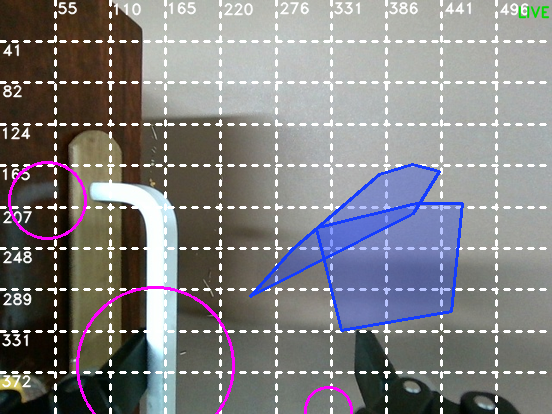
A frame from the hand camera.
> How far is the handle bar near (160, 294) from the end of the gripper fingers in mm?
Looks like 57 millimeters.
